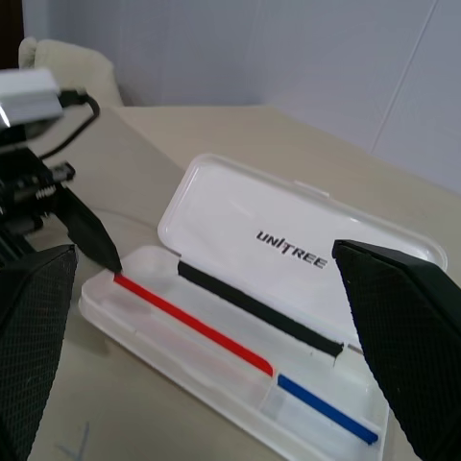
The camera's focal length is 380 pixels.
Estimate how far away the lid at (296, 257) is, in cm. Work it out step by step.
Actual size ~ 8.8 cm
Opposite edges: (274, 308), (325, 193)
Apparent size = sqrt((325 - 274)**2 + (308 - 193)**2) = 126 px
Distance = focal length * actual size / apparent size = 380 * 8.8 / 126 = 26.5 cm
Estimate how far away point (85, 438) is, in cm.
19.4
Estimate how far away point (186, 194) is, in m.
0.31
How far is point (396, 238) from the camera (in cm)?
24.7
